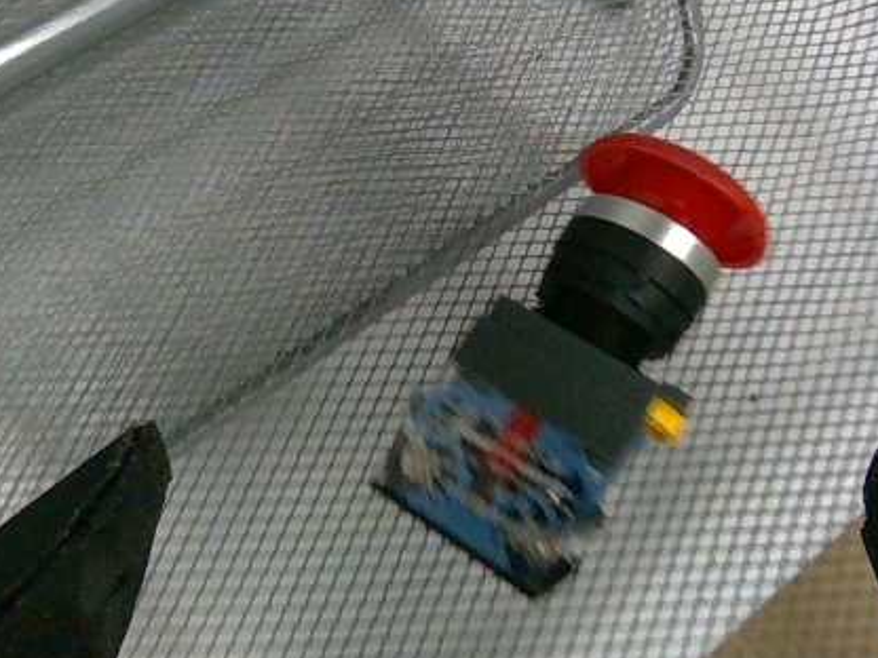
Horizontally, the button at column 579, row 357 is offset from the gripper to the right.
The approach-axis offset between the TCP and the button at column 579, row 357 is 2.7 centimeters.
